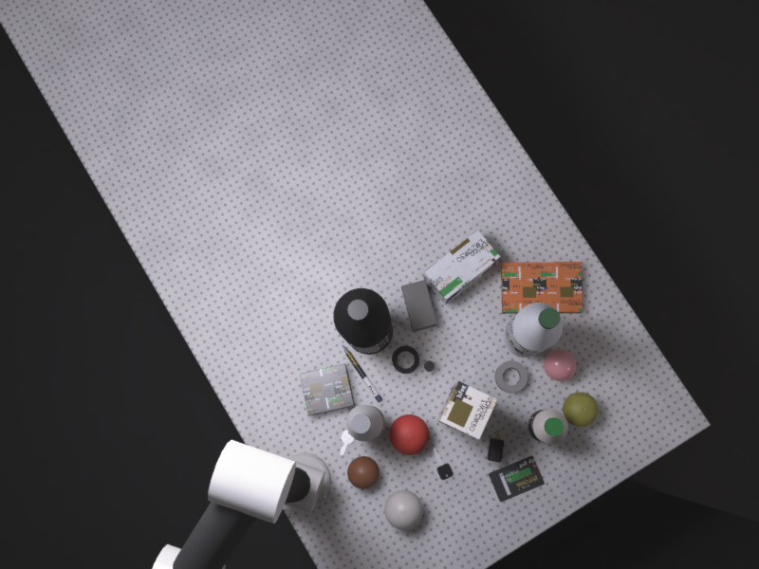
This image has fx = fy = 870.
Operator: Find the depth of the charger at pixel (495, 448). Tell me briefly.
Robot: It's roughly 1.51 metres from the lens.
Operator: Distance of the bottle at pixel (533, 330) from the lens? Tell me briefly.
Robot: The bottle at pixel (533, 330) sits about 1.34 metres away.
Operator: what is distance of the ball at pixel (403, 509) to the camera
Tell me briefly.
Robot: Somewhere near 1.47 metres.
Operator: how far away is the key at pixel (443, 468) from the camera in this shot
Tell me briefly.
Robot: I'd say 1.54 metres.
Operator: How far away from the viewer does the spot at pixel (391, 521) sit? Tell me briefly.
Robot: Roughly 1.48 metres from the viewpoint.
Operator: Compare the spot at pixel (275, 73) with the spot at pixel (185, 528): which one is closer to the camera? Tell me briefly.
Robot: The spot at pixel (275, 73) sits closer.
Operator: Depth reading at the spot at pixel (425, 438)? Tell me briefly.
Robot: Looks like 1.50 metres.
